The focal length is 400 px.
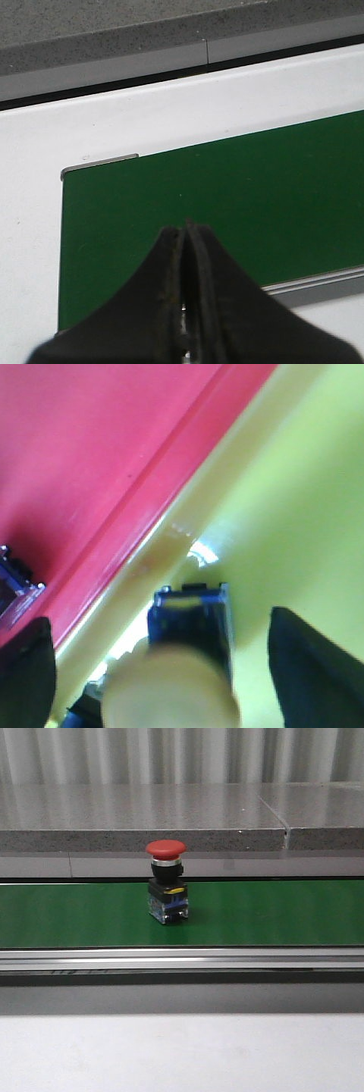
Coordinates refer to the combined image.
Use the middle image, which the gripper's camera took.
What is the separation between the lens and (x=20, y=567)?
0.182 meters

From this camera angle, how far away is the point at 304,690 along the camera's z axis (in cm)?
9.6

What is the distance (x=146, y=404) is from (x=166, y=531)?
0.190ft

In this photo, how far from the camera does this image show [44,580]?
0.187m

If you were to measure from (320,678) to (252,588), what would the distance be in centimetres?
9.1

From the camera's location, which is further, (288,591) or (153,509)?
(288,591)

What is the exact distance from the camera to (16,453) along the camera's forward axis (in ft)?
0.611

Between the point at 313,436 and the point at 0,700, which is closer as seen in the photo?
the point at 0,700

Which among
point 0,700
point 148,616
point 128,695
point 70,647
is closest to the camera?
point 0,700

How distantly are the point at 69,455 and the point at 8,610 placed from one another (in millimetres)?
73

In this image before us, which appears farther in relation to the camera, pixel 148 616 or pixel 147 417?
pixel 147 417

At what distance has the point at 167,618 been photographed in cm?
14.4

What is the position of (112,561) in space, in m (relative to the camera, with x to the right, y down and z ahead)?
(-0.027, 0.006, 0.154)

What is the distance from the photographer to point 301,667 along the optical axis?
96mm

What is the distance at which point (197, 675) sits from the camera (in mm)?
106

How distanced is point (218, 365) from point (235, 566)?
8.5cm

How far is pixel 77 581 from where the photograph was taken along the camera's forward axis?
0.510 feet

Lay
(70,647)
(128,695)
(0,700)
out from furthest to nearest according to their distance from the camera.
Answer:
(70,647)
(128,695)
(0,700)

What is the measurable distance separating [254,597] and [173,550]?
40mm

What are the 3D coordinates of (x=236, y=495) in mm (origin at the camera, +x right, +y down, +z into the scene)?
(24, -22, 177)

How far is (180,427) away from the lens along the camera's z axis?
0.154m

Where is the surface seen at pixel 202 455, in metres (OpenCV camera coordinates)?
(0.008, -0.033, 0.148)

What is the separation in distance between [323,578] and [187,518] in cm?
6.1
